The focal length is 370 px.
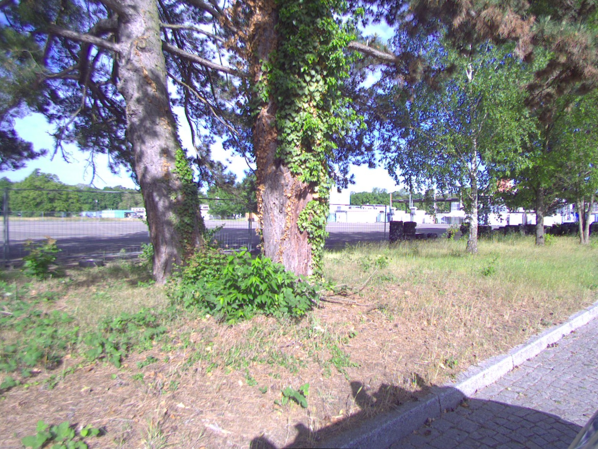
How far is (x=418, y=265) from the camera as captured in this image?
8317 mm

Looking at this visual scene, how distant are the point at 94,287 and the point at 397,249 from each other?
7898 millimetres

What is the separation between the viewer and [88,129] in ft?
37.9

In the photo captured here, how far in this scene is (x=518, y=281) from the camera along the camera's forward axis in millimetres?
6422

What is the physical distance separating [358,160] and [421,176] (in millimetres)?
2829

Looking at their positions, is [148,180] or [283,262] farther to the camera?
[148,180]

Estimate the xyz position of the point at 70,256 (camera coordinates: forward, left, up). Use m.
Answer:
(12.55, 7.45, -1.00)

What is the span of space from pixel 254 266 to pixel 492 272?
17.7 ft

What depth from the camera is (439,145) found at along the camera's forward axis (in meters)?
14.7

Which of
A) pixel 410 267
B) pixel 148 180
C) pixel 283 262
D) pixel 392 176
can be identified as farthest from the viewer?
pixel 392 176

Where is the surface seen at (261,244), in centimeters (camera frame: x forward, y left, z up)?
(499, 50, -26)

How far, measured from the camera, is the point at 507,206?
18.1 metres

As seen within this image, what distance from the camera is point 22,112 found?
27.3 ft

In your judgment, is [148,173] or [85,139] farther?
[85,139]

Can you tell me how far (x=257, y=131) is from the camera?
4.97 metres

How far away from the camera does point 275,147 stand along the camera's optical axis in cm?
469

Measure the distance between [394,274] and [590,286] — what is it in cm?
363

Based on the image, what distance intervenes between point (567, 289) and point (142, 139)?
7.76 meters

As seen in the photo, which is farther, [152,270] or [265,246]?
[152,270]

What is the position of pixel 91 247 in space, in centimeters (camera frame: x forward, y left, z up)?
(1577, 856, -90)

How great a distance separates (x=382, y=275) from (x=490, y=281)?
2.02 metres

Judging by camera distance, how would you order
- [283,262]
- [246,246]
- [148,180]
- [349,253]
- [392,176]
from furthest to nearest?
[392,176] → [349,253] → [148,180] → [283,262] → [246,246]

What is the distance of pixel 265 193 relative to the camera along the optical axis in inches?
187
